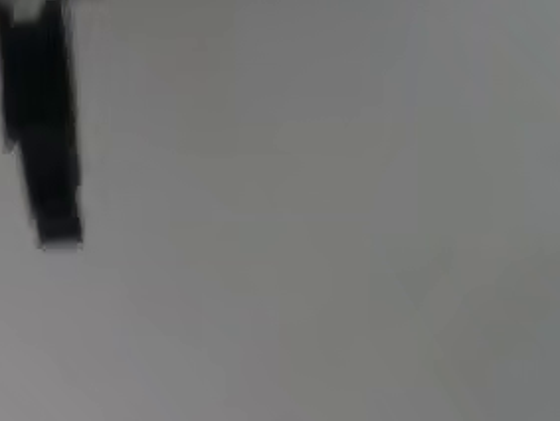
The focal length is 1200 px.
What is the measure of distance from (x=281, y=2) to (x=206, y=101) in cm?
7.0

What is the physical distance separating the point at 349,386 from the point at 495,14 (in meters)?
0.207

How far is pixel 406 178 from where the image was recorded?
23.00 inches

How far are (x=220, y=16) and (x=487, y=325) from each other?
23.8 centimetres

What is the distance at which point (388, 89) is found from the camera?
61.1 centimetres

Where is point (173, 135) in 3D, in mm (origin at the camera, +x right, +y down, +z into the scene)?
(-57, -40, 637)

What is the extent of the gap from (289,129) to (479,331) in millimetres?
150

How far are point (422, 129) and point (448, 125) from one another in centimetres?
1.3

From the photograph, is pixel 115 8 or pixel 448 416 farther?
pixel 115 8

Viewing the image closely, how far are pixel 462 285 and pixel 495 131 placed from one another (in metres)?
0.082

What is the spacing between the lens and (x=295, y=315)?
0.566m

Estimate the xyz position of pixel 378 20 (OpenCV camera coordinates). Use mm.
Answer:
(51, -99, 633)

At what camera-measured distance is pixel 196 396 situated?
22.13 inches

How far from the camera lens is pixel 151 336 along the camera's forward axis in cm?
58.5

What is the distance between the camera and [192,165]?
624mm

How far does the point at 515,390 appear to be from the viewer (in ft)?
1.700

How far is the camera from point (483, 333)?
1.754ft

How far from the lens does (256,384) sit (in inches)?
21.87

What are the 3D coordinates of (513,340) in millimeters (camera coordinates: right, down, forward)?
(101, 57, 529)
